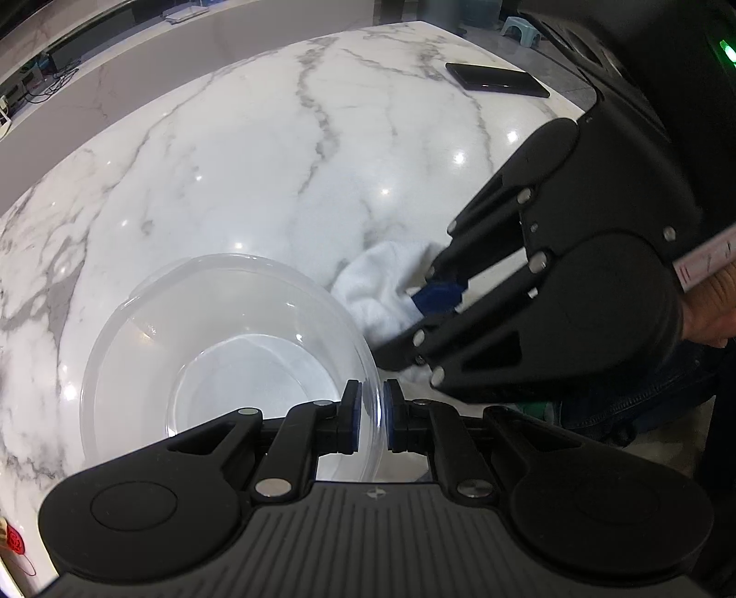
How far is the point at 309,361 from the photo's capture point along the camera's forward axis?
21.1 cm

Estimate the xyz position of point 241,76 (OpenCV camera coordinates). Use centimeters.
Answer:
(-20.5, -35.2, 41.0)

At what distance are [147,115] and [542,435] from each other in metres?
0.572

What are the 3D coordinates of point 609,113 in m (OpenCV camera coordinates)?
(0.086, -0.071, 0.089)

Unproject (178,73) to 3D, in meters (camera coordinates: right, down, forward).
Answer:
(-0.823, -0.973, 1.010)

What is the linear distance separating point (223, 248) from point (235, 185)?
0.254ft

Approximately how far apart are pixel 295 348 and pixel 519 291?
15.1 centimetres

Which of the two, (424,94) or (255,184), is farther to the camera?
(424,94)

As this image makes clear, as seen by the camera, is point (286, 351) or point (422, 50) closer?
point (286, 351)

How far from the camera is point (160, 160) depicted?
1.055ft

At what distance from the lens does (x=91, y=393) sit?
0.152 m

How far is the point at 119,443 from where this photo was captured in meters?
0.156

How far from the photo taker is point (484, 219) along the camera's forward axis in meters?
0.151

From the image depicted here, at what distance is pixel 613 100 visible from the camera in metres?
0.083

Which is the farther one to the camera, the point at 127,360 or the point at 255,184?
the point at 255,184

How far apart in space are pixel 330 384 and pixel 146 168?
0.337 metres

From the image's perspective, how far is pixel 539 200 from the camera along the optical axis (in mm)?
113

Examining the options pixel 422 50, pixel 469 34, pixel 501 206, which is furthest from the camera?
pixel 469 34

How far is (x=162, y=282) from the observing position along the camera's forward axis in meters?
0.180

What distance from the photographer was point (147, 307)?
0.599 feet

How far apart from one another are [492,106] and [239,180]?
355 mm

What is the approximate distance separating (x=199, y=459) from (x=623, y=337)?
3.92 inches

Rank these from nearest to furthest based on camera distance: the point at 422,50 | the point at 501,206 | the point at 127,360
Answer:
the point at 501,206, the point at 127,360, the point at 422,50
